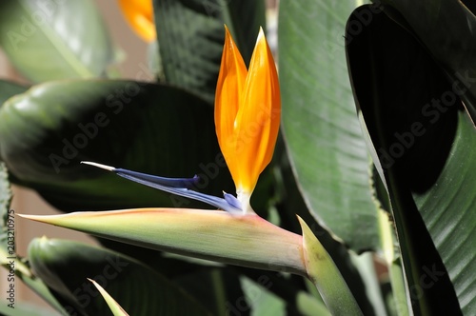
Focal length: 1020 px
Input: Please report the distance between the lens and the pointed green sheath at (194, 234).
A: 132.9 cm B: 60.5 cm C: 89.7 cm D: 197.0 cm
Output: B
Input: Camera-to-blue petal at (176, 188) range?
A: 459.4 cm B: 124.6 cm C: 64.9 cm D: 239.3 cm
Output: C
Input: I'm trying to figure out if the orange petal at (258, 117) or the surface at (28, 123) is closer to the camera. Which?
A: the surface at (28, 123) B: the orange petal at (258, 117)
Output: B
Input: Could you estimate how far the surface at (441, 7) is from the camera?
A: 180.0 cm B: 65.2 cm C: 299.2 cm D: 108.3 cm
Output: B
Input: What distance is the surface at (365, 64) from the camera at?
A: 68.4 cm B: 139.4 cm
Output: A
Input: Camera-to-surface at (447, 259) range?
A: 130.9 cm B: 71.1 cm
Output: B
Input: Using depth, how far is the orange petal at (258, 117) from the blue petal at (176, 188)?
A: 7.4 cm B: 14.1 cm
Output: A
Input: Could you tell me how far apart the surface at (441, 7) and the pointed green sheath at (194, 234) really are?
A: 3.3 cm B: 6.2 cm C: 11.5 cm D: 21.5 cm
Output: D
